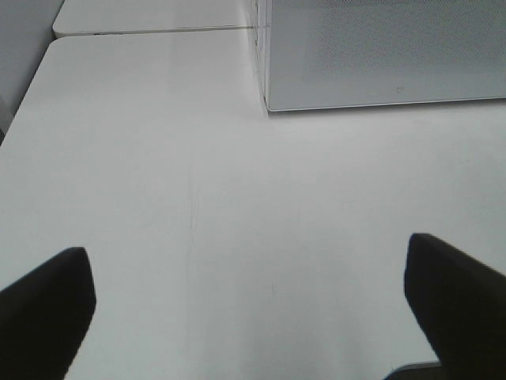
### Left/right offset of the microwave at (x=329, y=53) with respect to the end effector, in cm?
9.9 centimetres to the right

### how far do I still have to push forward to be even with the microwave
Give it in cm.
~38.6 centimetres

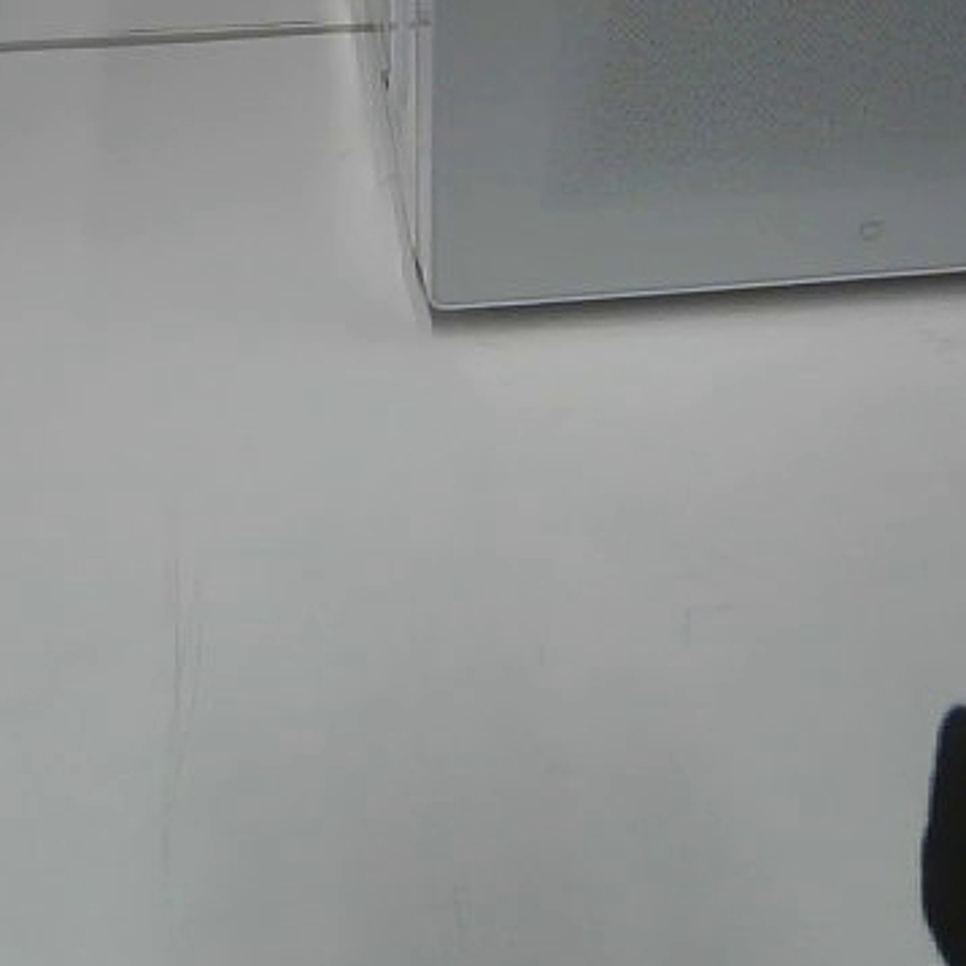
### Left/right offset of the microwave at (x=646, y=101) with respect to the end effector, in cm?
9.1 centimetres to the right

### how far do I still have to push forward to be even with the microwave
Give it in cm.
~38.8 centimetres

